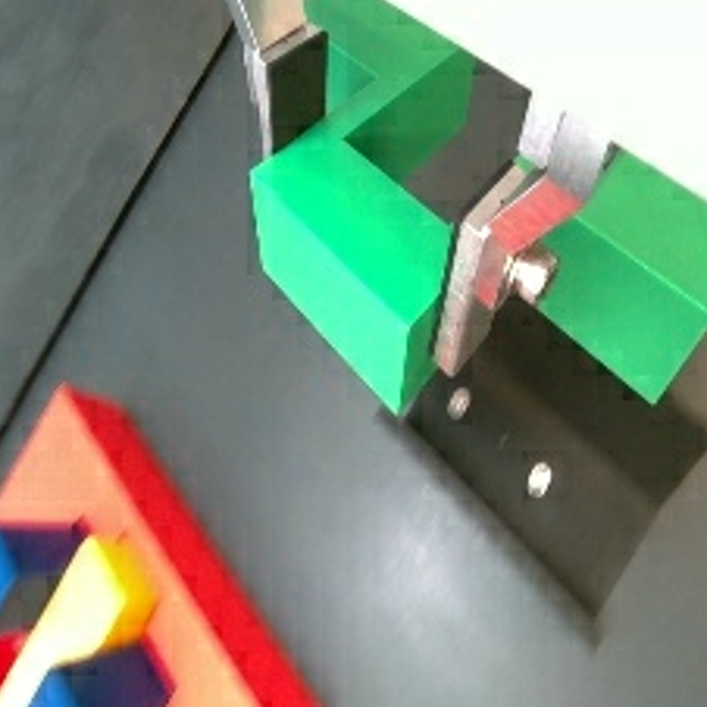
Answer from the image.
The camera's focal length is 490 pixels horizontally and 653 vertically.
how far away is the point at 464,520 from the camera in this shot
[m] Answer: 0.272
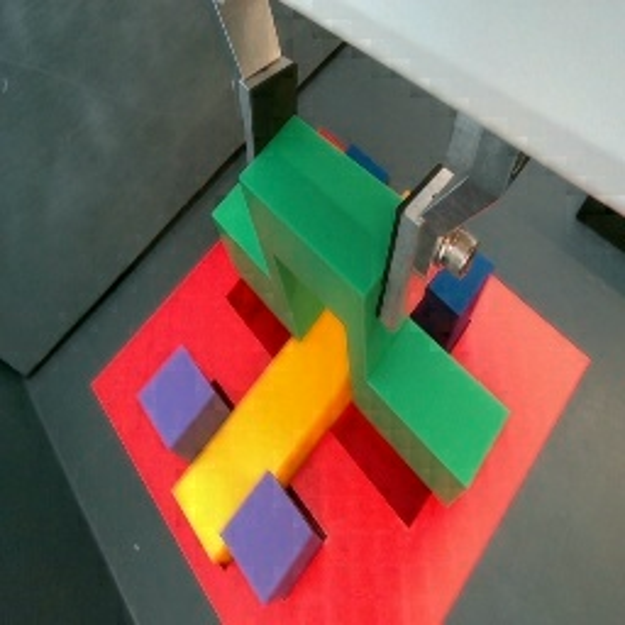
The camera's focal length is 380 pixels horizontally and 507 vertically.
how far away is the point at 338,355 from the camera in this shot
[m] Answer: 0.220
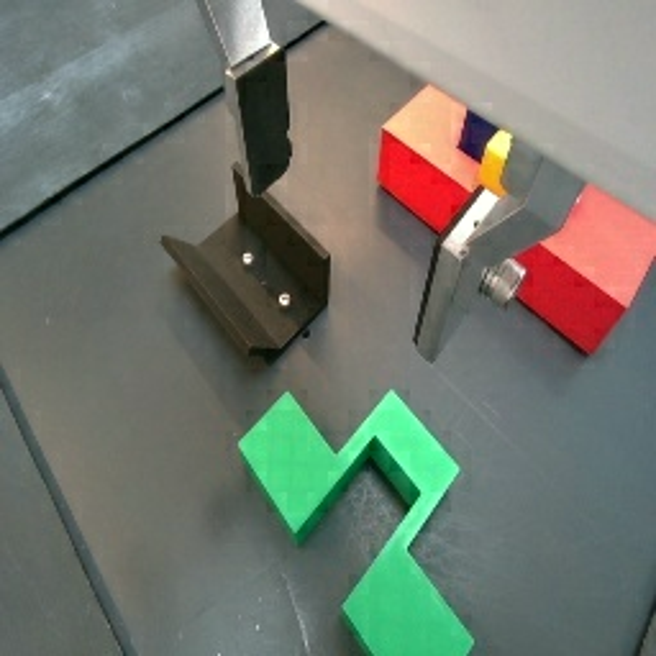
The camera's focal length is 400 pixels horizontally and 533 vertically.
how far away is the point at 593,234 from the camera in this shot
[m] Answer: 0.318
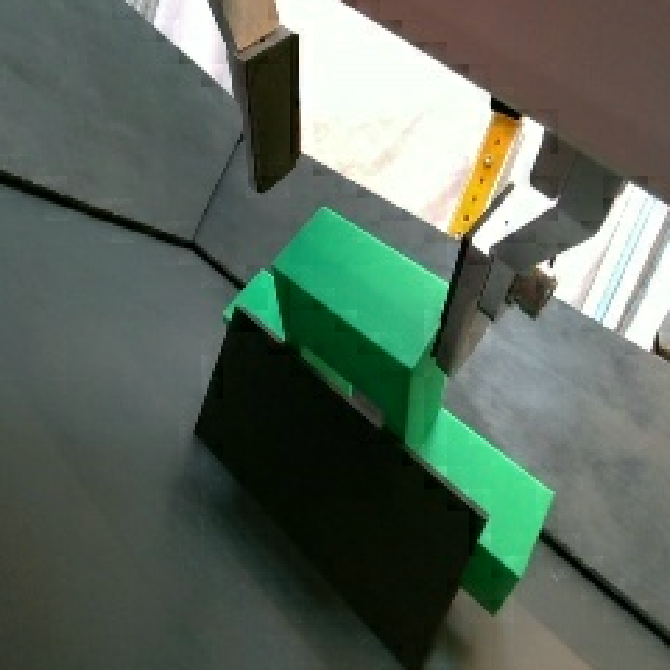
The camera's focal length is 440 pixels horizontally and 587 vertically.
how far away is the point at 551,601 from the camera in this shot
[m] Answer: 0.257
